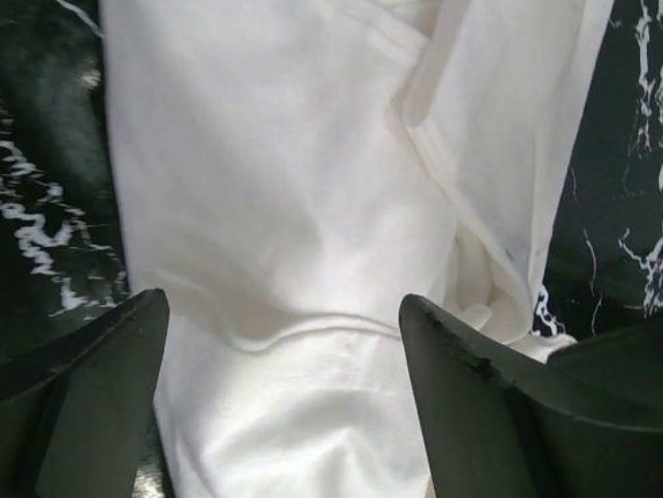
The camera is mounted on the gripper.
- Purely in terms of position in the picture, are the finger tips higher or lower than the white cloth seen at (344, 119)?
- The finger tips are lower in the picture.
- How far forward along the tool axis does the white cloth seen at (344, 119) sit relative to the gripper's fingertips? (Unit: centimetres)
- 6.8 centimetres.
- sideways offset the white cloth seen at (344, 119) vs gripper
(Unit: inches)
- 0.8 inches right or so.
